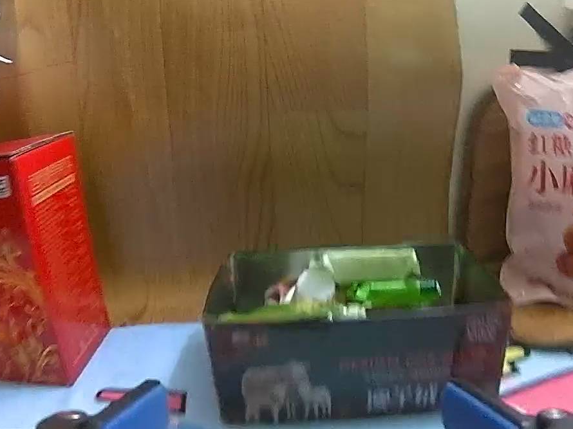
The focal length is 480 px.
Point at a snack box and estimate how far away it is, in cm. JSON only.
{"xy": [0, 294], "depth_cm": 32.5}
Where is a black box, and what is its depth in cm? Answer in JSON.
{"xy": [387, 361], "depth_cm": 30.5}
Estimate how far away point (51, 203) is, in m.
0.335
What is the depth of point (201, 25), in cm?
36.6
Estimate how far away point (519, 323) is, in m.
0.412
